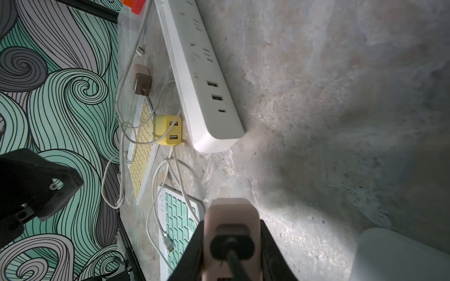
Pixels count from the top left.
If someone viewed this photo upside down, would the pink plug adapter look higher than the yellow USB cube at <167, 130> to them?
yes
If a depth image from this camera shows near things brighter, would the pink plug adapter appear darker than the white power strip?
no
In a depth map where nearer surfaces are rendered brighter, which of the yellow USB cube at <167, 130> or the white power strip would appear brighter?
the white power strip
